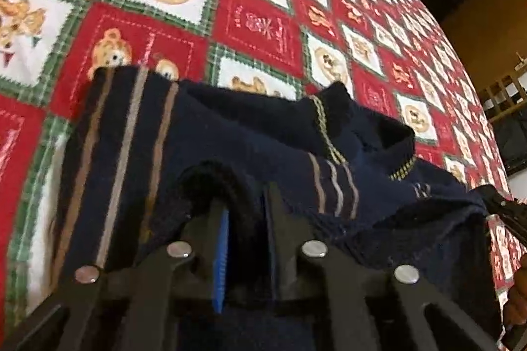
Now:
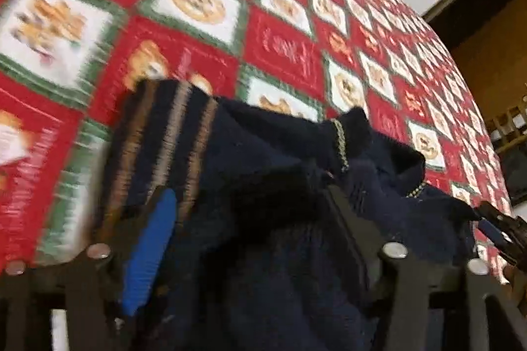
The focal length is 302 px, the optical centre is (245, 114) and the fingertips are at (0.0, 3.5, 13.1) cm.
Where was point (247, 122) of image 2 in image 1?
[217, 105]
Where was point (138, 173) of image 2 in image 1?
[98, 166]
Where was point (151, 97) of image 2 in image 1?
[109, 86]
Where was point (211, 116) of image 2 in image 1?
[172, 102]
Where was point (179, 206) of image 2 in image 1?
[143, 197]
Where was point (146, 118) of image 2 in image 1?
[103, 109]
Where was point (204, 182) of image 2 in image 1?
[166, 170]
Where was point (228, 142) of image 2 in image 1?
[196, 127]
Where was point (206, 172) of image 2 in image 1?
[168, 160]
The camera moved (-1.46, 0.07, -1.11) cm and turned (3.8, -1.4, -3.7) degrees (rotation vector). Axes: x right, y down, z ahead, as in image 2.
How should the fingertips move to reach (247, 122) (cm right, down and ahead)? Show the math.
In image 1: (217, 105)
Lens distortion: small
Corrected for the turn = (217, 105) rotated by (-3.8, 1.4, 3.7) degrees = (224, 123)
Disparity in x = 224 - 247 = -23 px
Pixels from centre = 224 - 245 = -21 px
Depth = (focal length * move right - pixels from centre * move ahead) / disparity = (302 * (-1.46) - (-21) * (-1.11)) / (-23) = (-440.92 - 23.31) / (-23) = -464.23 / (-23) = 20.2 cm
Right of the camera = (x - centre x) * depth / focal length = (247 - 245) * 20.2 / 302 = 0.1 cm
Down from the camera = (y - centre y) * depth / focal length = (122 - 114) * 20.2 / 302 = 0.5 cm
Offset = (right, down, depth) - fingertips = (0.1, 0.5, 20.2) - (0.0, 3.5, 13.1) = (0.1, -3.0, 7.1) cm
Between the fingers? no
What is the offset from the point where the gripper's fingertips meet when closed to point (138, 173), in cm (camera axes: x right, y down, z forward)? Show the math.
In image 1: (98, 166)
Lens distortion: too large to triangulate
Depth by eye ≈ 13.7 cm
Right of the camera ≈ -5.2 cm
Down from the camera ≈ 2.8 cm
Offset = (right, down, depth) - fingertips = (-5.2, 2.8, 13.7) - (0.0, 3.5, 13.1) = (-5.2, -0.7, 0.6) cm
Between the fingers? no
